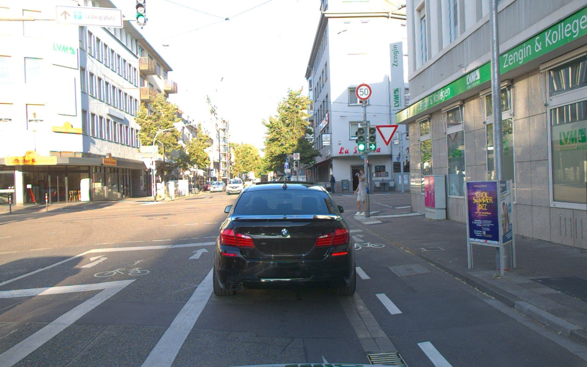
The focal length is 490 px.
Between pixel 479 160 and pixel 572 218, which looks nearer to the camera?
pixel 572 218

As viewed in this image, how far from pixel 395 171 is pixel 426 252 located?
129ft

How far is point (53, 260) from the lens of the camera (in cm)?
989

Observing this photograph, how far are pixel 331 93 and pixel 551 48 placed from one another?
38.8 meters

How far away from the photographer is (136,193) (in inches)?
2055

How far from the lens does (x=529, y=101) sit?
10.1 metres

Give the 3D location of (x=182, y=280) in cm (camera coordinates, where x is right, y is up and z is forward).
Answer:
(-178, -147, 756)

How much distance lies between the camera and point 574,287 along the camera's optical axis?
5.86m

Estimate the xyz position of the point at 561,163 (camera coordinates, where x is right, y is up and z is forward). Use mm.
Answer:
(4912, 300, 9200)

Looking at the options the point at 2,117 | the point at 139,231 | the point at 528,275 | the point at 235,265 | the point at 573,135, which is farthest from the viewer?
the point at 2,117

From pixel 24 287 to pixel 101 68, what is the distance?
3767 cm

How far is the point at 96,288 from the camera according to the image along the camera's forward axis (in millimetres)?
7162

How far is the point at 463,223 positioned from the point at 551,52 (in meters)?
6.04

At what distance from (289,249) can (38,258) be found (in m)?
6.88

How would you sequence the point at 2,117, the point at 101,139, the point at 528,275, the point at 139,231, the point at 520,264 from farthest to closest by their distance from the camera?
the point at 101,139
the point at 2,117
the point at 139,231
the point at 520,264
the point at 528,275

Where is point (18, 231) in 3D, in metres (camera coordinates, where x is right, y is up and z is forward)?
(-9.31, -1.62, 16.42)

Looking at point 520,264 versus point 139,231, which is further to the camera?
point 139,231

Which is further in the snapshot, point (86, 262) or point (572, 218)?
point (86, 262)

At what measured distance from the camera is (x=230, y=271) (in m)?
5.66

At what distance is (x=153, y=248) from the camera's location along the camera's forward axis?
447 inches

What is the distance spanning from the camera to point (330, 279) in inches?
222

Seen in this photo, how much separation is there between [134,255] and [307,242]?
5880mm

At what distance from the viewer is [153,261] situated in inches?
372
